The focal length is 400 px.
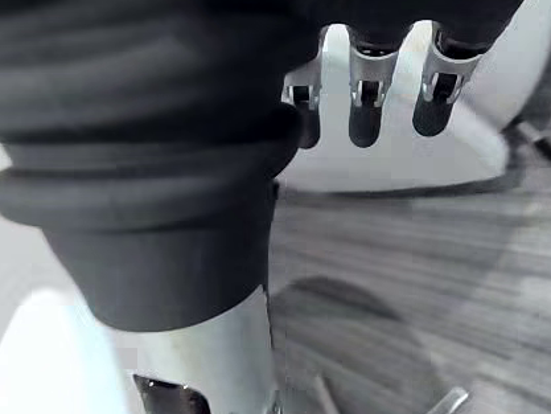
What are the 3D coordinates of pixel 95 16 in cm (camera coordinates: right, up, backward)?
(-1.9, 2.0, -4.5)

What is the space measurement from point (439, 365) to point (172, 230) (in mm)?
664

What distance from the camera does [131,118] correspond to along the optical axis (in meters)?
0.048

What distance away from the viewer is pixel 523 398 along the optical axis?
0.508m

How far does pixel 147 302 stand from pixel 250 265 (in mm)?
16

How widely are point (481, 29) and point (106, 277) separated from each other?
90 mm

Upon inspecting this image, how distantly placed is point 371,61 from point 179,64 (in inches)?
4.26

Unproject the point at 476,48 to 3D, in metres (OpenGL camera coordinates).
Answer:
(0.054, 0.042, -0.103)

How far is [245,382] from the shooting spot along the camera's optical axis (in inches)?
3.01

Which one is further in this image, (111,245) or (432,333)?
(432,333)

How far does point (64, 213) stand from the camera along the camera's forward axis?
0.177 feet

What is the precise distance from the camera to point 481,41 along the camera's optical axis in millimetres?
95

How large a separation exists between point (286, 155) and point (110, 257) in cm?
2.9

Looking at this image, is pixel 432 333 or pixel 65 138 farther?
pixel 432 333

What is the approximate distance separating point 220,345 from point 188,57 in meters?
0.046

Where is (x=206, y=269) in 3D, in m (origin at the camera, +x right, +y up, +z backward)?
(-0.010, -0.009, -0.061)

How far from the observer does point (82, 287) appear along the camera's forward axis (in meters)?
0.066

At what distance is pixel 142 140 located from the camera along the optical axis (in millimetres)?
51

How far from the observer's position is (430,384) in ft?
2.003

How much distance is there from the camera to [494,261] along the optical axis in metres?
0.582
